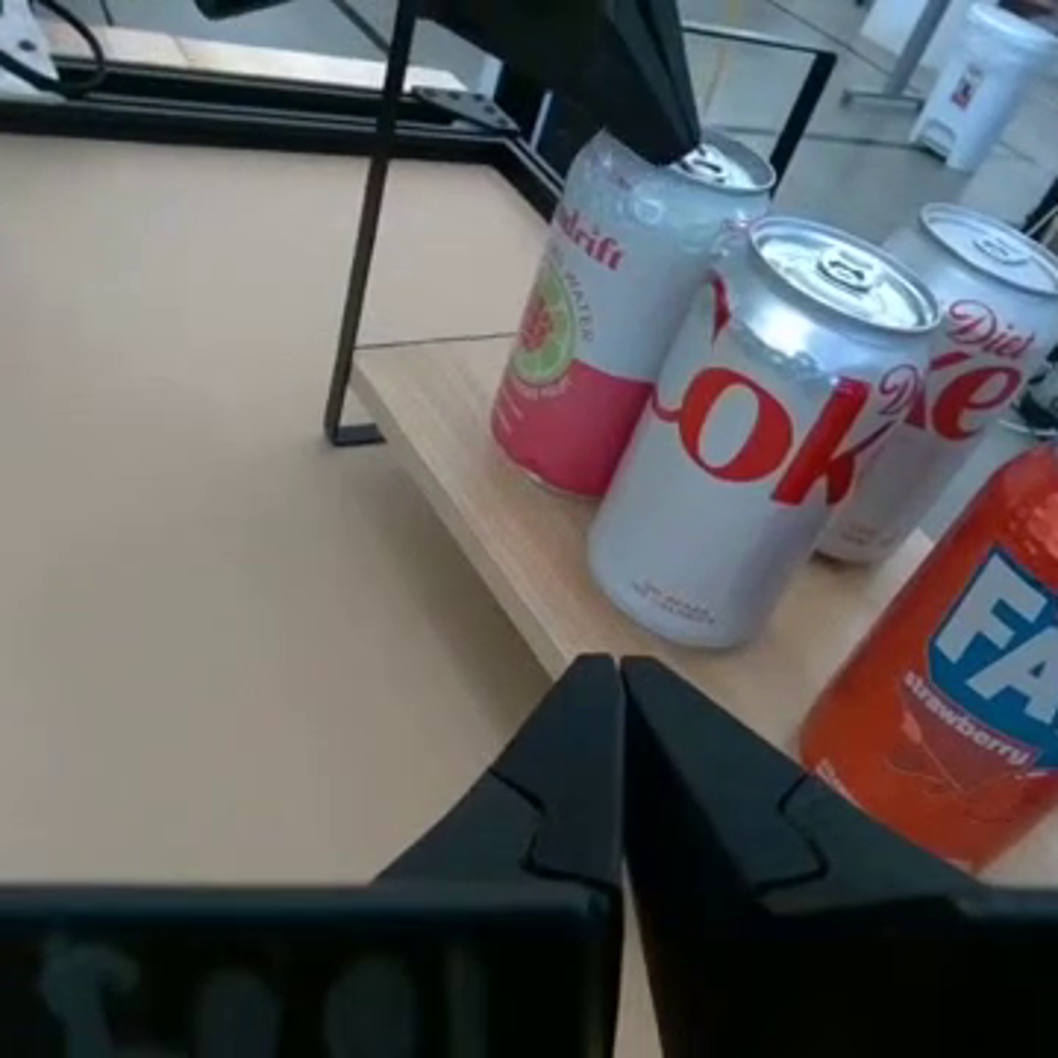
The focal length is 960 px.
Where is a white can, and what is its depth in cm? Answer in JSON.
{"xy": [997, 277], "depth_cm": 28.9}
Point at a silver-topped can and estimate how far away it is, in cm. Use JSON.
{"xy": [794, 365], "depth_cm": 23.7}
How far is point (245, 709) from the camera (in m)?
0.299
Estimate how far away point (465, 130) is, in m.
0.669
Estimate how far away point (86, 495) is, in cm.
34.7
